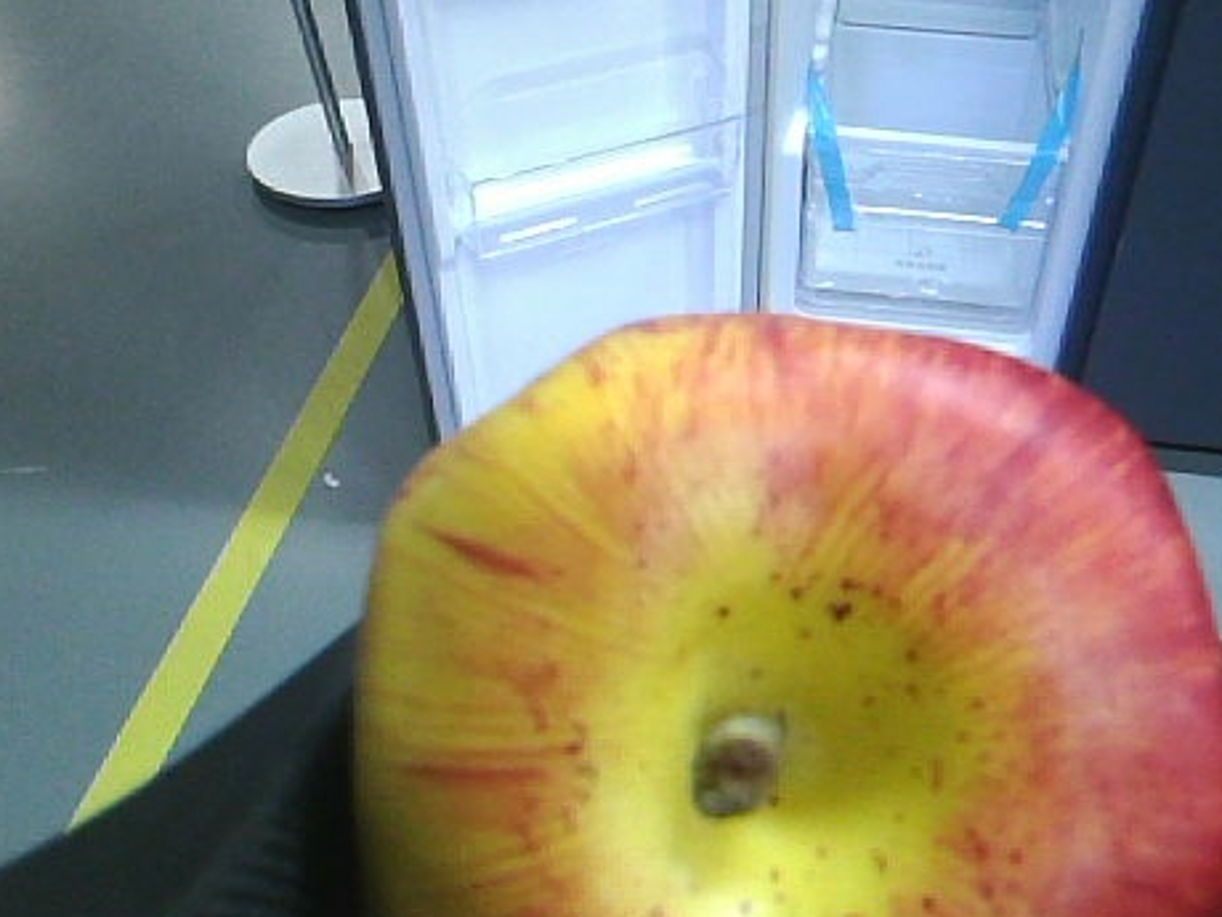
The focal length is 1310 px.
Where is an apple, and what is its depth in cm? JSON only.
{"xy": [798, 713], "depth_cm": 9.3}
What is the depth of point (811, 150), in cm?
148.0
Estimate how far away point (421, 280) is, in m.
1.241
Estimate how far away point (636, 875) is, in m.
0.086
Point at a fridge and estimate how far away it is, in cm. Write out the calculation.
Pixel: (715, 46)
Opposite edges: (370, 108), (1122, 108)
Size in the image = 1122 - 370 = 752 px
Physical size ≈ 74.9 cm
Distance from the camera = focal length × physical size / size in the image = 1310 × 74.9 / 752 = 130.5 cm
